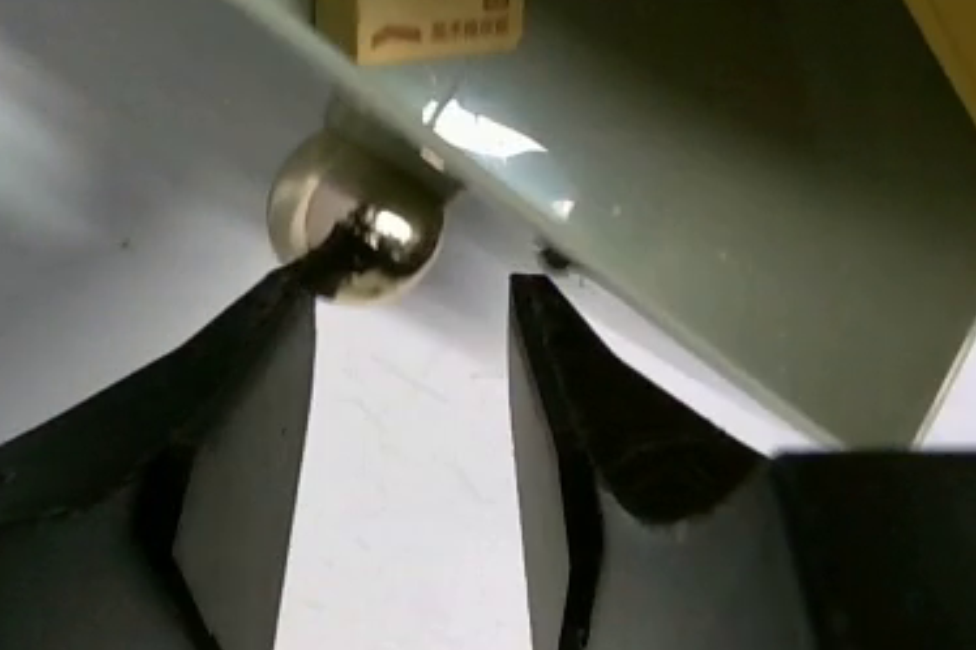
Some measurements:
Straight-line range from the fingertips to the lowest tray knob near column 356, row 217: 0.9 in.
